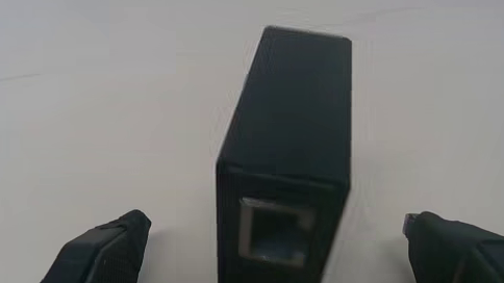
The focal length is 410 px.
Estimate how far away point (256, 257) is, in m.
0.07
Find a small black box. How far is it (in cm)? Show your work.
Location: (290, 175)
Opposite edges: (216, 178), (345, 199)
Span in pixels = sqrt((345 - 216)^2 + (199 - 178)^2) = 131 px
Actual span ≈ 2.0 cm
Depth = focal length * actual span / span in pixels = 410 * 2.0 / 131 = 6.3 cm
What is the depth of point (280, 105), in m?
0.07
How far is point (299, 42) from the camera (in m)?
0.09
